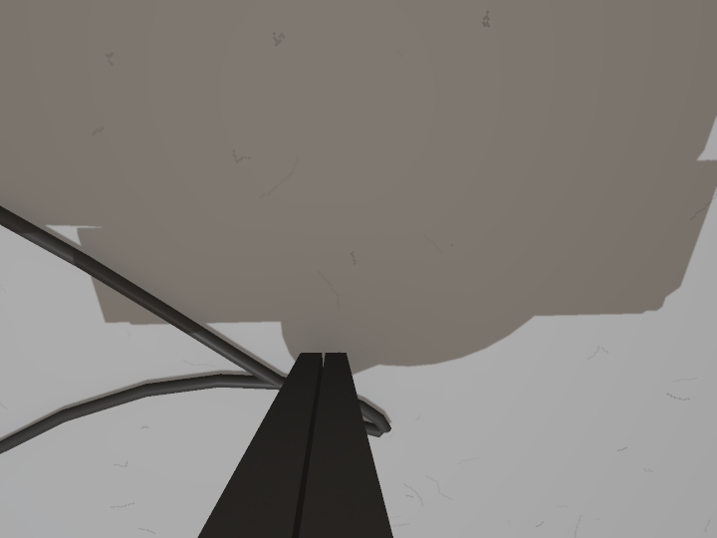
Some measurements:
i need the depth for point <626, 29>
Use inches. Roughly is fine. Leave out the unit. 3
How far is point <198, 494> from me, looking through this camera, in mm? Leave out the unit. 134
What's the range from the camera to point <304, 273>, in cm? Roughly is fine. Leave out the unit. 10
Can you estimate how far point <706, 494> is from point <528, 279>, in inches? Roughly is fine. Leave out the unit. 5
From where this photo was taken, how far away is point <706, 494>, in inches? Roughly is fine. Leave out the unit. 6
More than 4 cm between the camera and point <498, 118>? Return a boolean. true
